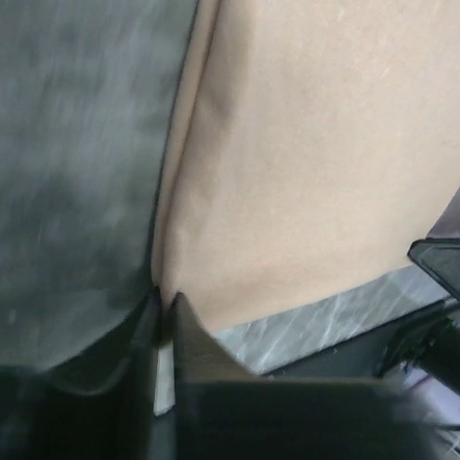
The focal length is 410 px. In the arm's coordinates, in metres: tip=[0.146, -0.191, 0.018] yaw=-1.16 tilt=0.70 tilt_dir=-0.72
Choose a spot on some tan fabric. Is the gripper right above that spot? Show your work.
Tan fabric: pixel (344, 116)
Where the gripper would land: (154, 289)
Gap right in the picture ≈ 0.095 m
Gap up in the picture ≈ 0.050 m
Picture right, in the arm's axes = (cos(yaw), sin(yaw)) = (cos(-1.16), sin(-1.16)) = (0.399, -0.917)
Picture up, in the arm's axes = (-sin(yaw), cos(yaw)) = (0.917, 0.399)
Move = gap right · picture right + gap up · picture up = 0.095 · (0.399, -0.917) + 0.050 · (0.917, 0.399) = (0.084, -0.067) m
New position = tip + move = (0.146, -0.191) + (0.084, -0.067) = (0.230, -0.258) m
Length of the move = √(0.084² + (-0.067)²) = 0.107 m
Lined up (within 0.02 m)? 0.107 ≥ 0.02, so no
